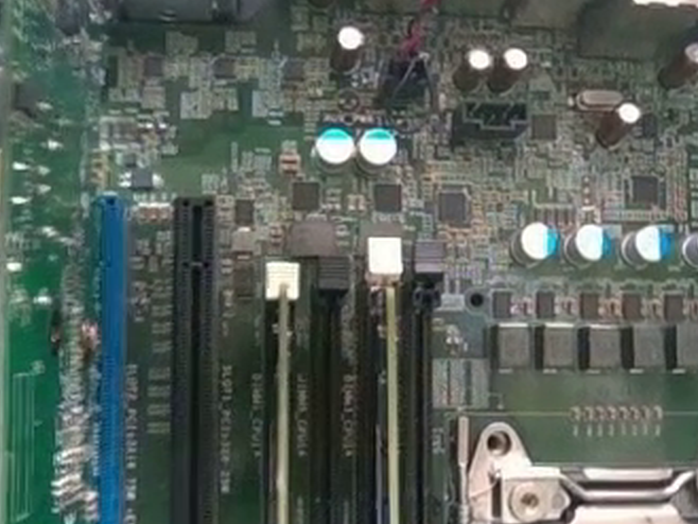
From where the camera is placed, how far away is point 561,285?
0.194 meters

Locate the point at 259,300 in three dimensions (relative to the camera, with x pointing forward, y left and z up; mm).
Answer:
(188, 20, -9)

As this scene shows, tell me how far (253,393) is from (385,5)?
0.297 ft

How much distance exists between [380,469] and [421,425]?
1.4cm

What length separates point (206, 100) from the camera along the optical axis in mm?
193

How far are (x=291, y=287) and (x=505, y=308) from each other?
0.053 metres

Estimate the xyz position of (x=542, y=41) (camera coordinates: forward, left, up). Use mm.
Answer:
(200, -45, 51)

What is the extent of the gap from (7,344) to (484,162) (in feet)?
0.390

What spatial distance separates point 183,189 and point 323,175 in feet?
0.104

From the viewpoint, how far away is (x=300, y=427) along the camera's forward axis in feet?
0.596

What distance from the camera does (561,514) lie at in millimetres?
185

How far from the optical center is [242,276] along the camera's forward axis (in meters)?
0.187

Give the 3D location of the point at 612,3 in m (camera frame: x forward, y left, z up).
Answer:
(0.183, -0.056, 0.054)

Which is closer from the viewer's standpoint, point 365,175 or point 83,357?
point 83,357

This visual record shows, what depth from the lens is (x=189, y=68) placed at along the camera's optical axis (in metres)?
0.194

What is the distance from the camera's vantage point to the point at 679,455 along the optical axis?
191 mm

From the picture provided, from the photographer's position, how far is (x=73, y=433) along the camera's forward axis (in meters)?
0.146

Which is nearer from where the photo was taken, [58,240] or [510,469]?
[58,240]

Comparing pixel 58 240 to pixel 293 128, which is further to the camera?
pixel 293 128

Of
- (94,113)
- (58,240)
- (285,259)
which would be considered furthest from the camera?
(285,259)

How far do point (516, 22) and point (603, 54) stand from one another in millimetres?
22

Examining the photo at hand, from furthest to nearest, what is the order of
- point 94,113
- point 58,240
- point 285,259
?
point 285,259 → point 94,113 → point 58,240

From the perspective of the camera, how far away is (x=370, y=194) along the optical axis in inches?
7.62
